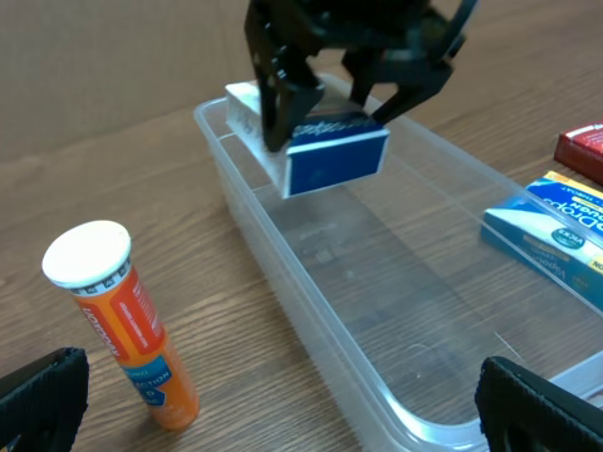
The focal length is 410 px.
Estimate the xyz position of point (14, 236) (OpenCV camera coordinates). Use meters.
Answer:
(-0.287, 0.011, 0.391)

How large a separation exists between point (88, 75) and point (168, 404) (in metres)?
0.46

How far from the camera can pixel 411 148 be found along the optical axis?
1.024ft

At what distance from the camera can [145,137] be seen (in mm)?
532

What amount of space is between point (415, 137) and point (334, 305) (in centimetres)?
13.5

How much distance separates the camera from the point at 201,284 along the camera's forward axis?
0.32 meters

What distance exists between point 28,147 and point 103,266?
0.48m

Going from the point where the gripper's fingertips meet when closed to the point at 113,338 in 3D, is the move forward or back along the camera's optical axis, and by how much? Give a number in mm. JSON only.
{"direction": "forward", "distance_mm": 78}

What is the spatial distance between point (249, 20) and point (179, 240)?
0.21m

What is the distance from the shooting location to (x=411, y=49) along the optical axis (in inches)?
8.33

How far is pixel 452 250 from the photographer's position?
1.078 ft

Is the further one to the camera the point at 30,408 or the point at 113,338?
the point at 113,338

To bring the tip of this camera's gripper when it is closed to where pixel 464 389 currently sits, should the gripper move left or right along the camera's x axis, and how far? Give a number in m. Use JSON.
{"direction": "right", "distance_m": 0.100}

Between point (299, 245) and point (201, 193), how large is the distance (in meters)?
0.14

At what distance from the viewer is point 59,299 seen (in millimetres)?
322

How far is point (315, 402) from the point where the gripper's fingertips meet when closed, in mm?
163

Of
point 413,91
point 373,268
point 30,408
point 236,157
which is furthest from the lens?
point 236,157

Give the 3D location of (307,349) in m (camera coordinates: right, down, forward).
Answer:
(0.003, 0.082, 0.270)

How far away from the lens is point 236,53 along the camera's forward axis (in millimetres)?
586

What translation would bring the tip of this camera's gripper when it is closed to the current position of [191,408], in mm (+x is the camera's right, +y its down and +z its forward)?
(-58, 71, 137)

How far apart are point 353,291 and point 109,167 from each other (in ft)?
1.12

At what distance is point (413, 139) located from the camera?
30.4 centimetres

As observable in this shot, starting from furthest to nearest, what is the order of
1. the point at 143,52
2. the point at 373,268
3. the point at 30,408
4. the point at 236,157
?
the point at 143,52
the point at 236,157
the point at 373,268
the point at 30,408

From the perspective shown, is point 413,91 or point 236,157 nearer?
point 413,91

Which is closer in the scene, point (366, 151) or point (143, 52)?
point (366, 151)

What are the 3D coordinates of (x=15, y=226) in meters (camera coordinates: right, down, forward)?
(-0.295, 0.001, 0.404)

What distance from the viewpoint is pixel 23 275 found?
0.35 metres
